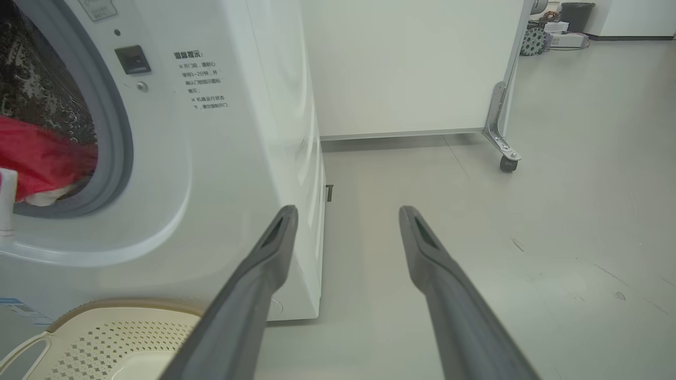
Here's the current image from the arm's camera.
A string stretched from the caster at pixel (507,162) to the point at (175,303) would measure 34 inches.
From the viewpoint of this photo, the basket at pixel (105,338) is 16 inches away.
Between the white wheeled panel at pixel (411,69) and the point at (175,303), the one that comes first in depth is the point at (175,303).
